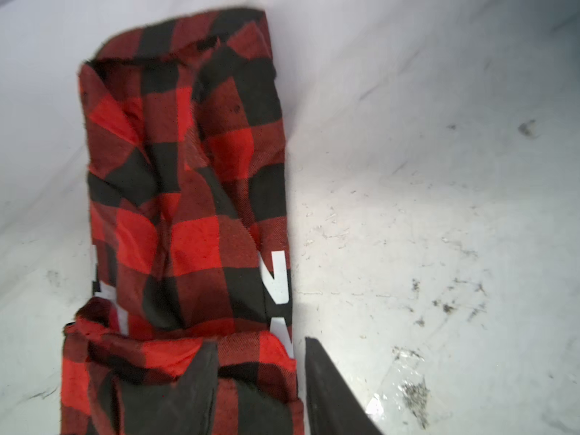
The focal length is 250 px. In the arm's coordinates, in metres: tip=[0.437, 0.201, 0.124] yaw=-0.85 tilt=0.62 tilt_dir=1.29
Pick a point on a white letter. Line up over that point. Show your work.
White letter: at (275, 281)
Going straight down, the gripper lands at: (301, 289)
Offset right in the image ≈ -0.016 m
Offset up in the image ≈ 0.007 m
Image right, in the arm's axes = (cos(yaw), sin(yaw)) = (cos(-0.85), sin(-0.85)) = (0.660, -0.751)
Image up, in the arm's axes = (-sin(yaw), cos(yaw)) = (0.751, 0.660)
Move = offset right × image right + offset up × image up = -0.016 × (0.660, -0.751) + 0.007 × (0.751, 0.660) = (-0.005, 0.017) m
Target = tip + move = (0.437, 0.201) + (-0.005, 0.017) = (0.432, 0.218) m
Length of the move = √((-0.005)² + 0.017²) = 0.018 m
Lined up before moving (within 0.02 m)? 0.018 < 0.02, so yes
